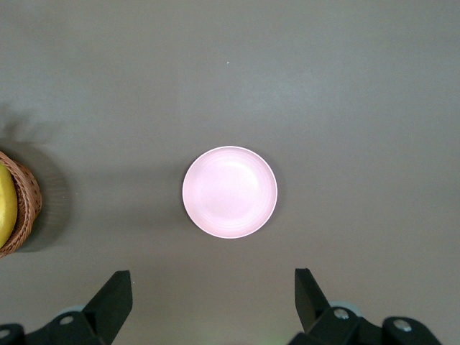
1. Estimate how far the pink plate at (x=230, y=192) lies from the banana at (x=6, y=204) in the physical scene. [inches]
17.7 in
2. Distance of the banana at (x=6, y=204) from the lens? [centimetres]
55.0 cm
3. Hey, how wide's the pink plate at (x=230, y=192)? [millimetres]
198 mm
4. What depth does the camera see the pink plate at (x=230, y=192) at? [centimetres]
59.4 cm
